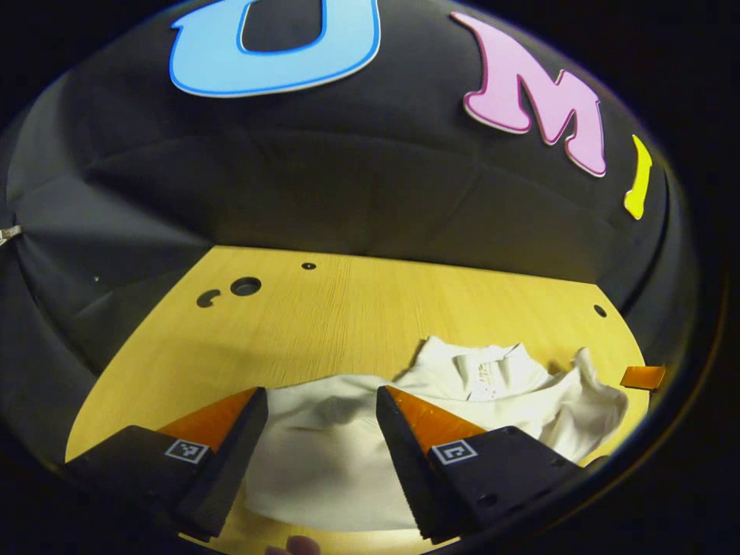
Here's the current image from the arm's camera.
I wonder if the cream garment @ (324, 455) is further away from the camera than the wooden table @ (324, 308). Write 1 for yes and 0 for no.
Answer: 0
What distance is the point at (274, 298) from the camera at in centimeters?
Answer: 37.0 cm.
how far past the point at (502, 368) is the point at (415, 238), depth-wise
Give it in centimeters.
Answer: 18.2 cm.
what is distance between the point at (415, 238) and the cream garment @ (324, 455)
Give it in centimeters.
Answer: 40.8 cm.
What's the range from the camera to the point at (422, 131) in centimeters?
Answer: 28.2 cm.
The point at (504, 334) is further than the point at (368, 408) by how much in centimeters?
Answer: 13.5 cm.
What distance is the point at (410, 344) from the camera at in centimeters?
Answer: 32.4 cm.
